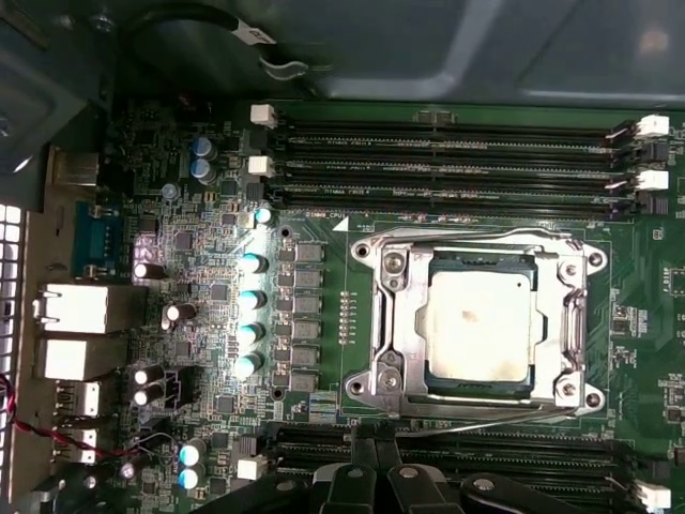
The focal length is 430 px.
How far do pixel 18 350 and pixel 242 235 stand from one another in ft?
0.287

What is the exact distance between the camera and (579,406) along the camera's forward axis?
0.536 ft

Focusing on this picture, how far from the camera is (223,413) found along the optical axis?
0.571ft

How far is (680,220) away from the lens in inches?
6.69

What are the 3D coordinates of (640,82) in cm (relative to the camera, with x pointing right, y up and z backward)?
(11.2, 6.7, -15.7)

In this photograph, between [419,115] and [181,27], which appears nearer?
[181,27]

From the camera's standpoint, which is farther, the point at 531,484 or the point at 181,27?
the point at 531,484

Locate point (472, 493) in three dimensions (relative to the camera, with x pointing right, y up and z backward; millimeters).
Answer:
(30, -53, -96)

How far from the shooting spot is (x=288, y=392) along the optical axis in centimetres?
17.3

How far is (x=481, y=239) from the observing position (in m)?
0.171

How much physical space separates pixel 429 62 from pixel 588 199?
8.4 centimetres

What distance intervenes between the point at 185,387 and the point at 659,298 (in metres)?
0.194

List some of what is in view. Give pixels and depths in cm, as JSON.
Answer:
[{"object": "cpu cover", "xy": [569, 323], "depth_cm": 16.5}, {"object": "board", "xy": [322, 352], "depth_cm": 17.4}]

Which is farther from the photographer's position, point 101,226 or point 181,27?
point 101,226

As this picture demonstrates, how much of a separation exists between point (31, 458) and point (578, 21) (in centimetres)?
23.0

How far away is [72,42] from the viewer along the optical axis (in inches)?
4.82

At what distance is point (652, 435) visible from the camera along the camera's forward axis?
167 mm

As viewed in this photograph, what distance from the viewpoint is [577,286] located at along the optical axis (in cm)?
16.5
